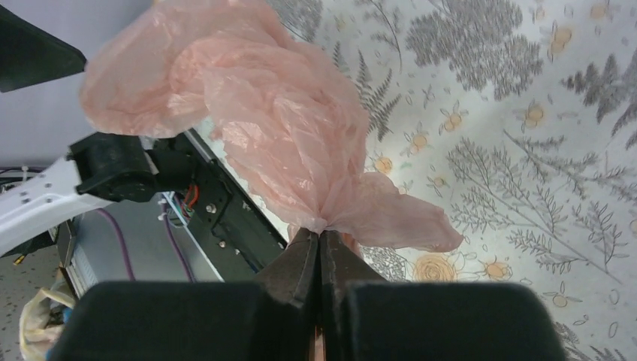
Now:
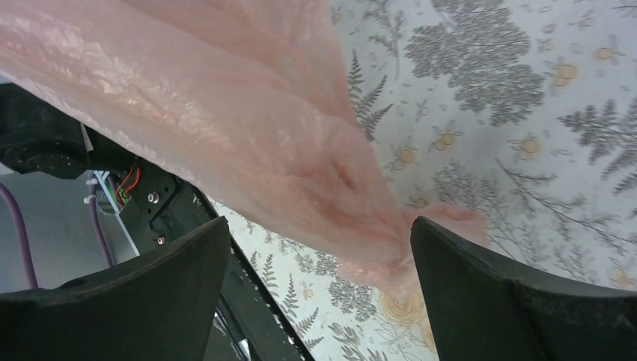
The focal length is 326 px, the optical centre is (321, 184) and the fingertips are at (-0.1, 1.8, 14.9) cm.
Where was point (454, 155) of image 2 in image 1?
[463, 133]
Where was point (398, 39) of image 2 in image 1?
[397, 34]
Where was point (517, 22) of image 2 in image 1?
out of view
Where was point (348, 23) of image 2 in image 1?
[352, 28]
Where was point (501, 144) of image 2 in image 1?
[507, 116]
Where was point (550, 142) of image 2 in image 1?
[554, 107]
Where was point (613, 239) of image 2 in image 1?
[630, 192]
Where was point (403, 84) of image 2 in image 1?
[407, 75]
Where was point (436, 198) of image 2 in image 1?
[452, 176]
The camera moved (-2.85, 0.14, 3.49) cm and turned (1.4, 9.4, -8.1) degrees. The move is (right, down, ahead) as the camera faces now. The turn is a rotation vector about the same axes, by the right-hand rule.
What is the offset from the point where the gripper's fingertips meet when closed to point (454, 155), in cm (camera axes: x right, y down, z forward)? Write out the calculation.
Same point in image 1: (463, 133)
Lens distortion: small
With the camera's turn undone = (463, 133) rotated by (-1.4, -9.4, 8.1) degrees = (408, 159)
Parallax in x = 408 − 454 = -46 px
Pixels from centre = 408 − 321 = 87 px
Depth = (focal length × move right − pixels from centre × move ahead) / parallax = (326 × (-2.85) − 87 × 3.49) / (-46) = (-929.1 − 303.63) / (-46) = -1232.73 / (-46) = 26.8 cm
Right of the camera = (x − centre x) × depth / focal length = (454 − 321) × 26.8 / 326 = 10.9 cm
Down from the camera = (y − centre y) × depth / focal length = (155 − 184) × 26.8 / 326 = -2.4 cm
Offset = (right, down, depth) − fingertips = (10.9, -2.4, 26.8) − (-0.1, 1.8, 14.9) = (11.0, -4.2, 11.9) cm
Would closing now pinch that exact spot? no
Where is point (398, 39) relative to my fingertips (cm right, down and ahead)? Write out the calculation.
Same point in image 1: (397, 34)
Lens distortion: small
With the camera's turn undone = (397, 34) rotated by (-1.4, -9.4, 8.1) degrees = (361, 56)
Parallax in x = 361 − 398 = -37 px
Pixels from centre = 361 − 321 = 40 px
Depth = (focal length × move right − pixels from centre × move ahead) / parallax = (326 × (-2.85) − 40 × 3.49) / (-37) = (-929.1 − 139.6) / (-37) = -1068.7 / (-37) = 28.9 cm
Right of the camera = (x − centre x) × depth / focal length = (398 − 321) × 28.9 / 326 = 6.8 cm
Down from the camera = (y − centre y) × depth / focal length = (39 − 184) × 28.9 / 326 = -12.9 cm
Offset = (right, down, depth) − fingertips = (6.8, -12.9, 28.9) − (-0.1, 1.8, 14.9) = (6.9, -14.7, 14.0) cm
Would closing now pinch that exact spot? no
